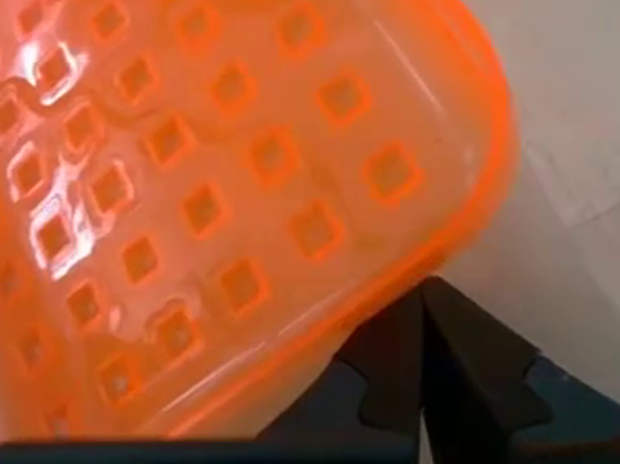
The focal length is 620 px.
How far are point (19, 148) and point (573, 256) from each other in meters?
0.134

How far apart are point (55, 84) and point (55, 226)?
3.8 centimetres

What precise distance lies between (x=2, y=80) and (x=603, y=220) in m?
0.152

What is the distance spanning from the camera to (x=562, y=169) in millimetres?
111

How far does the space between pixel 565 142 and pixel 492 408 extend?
6.5 centimetres

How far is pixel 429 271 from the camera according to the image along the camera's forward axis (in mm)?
120

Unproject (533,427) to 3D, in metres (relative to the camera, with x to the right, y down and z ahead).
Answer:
(0.022, 0.019, 0.059)

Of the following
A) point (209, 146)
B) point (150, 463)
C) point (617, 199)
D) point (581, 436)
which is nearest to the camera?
point (150, 463)

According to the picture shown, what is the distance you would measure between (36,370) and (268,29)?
3.77 inches

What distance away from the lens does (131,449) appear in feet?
0.119

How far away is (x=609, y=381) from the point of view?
101mm

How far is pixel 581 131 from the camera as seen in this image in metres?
0.111

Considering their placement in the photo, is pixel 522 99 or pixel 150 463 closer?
pixel 150 463

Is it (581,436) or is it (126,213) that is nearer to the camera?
(581,436)

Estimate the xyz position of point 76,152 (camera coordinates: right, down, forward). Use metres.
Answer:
(-0.057, -0.020, 0.156)

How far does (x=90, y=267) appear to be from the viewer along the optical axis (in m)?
0.149

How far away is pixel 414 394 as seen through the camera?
0.217ft

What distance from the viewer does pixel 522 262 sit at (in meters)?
0.111

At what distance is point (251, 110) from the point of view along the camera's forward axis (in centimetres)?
14.5

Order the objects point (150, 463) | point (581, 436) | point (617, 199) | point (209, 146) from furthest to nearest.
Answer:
point (209, 146) > point (617, 199) > point (581, 436) > point (150, 463)

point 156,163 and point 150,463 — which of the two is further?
point 156,163

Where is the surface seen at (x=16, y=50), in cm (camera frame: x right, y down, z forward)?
(-7.7, -4.8, 16.9)
